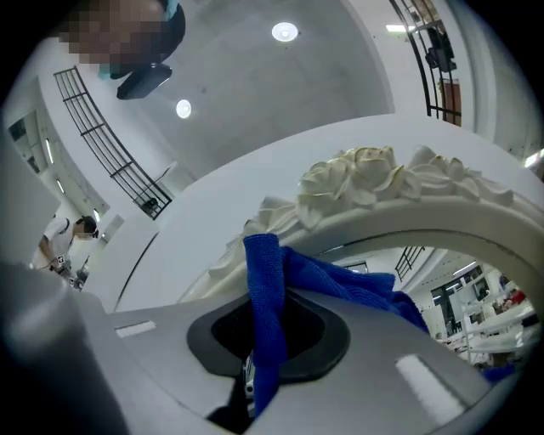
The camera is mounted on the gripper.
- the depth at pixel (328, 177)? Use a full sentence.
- Relative to the camera, pixel (328, 177) sits at a depth of 10.5 cm.
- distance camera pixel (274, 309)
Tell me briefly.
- The z-distance from the camera to pixel (274, 309) is 7.7 cm.
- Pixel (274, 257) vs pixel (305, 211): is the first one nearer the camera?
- Yep.
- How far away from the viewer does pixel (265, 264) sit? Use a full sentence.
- As far as I can tell, pixel (265, 264) is 8.6 cm from the camera.
